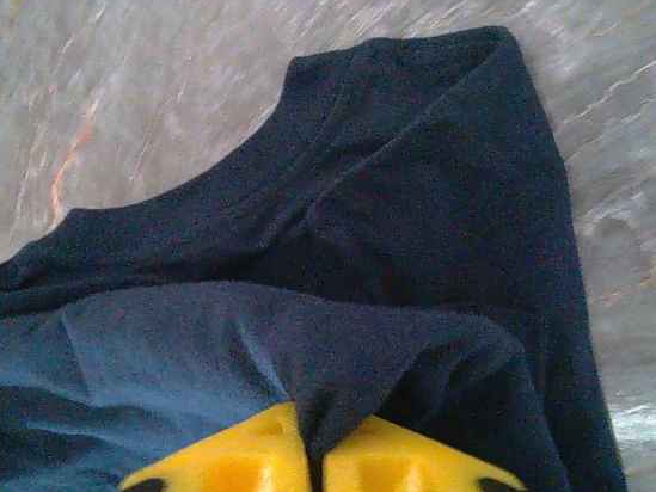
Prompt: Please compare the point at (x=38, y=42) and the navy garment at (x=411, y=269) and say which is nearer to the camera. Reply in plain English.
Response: Comparing how far the point at (x=38, y=42) and the navy garment at (x=411, y=269) are from the camera, the nearer is the navy garment at (x=411, y=269).

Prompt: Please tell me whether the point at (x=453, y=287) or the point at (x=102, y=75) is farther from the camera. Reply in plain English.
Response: Measured from the camera, the farther of the point at (x=453, y=287) and the point at (x=102, y=75) is the point at (x=102, y=75).

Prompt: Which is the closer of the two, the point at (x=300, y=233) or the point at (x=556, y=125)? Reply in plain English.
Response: When the point at (x=300, y=233) and the point at (x=556, y=125) are compared by distance to the camera, the closer is the point at (x=556, y=125).

